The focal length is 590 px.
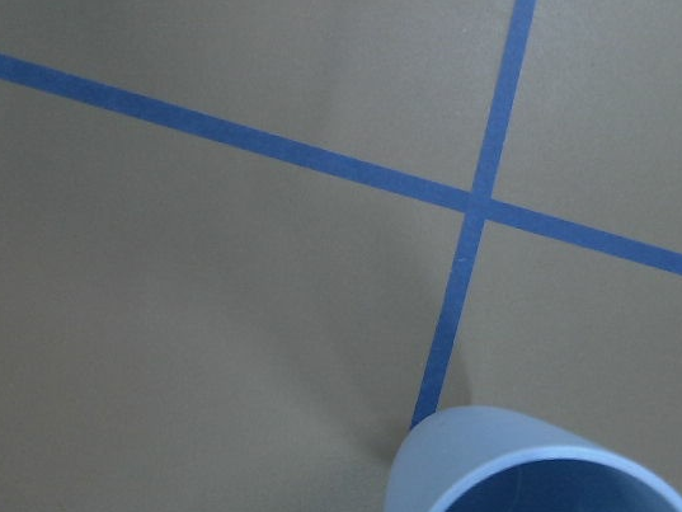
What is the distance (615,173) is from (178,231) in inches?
8.02

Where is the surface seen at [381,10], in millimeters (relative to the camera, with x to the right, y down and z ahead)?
(18, -110, 266)

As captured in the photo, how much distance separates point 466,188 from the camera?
27.0cm

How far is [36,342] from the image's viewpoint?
0.806 ft

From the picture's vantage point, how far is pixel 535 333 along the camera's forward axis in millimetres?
274

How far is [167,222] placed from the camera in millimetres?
253

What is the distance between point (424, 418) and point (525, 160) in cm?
12.8

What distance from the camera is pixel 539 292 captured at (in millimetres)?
274

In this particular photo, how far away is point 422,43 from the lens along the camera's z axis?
0.880ft

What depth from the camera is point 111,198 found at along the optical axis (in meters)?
0.250

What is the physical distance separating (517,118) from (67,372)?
0.745 ft

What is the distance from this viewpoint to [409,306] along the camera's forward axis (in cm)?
26.6

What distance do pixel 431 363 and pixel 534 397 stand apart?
52 millimetres

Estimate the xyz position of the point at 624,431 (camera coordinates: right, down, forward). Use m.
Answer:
(0.136, 0.084, 0.279)

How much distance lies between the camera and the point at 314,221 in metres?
0.261

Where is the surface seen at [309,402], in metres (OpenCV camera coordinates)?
(-0.014, 0.064, 0.260)

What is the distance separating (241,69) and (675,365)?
0.246 meters

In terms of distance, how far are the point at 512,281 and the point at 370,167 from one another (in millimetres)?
84
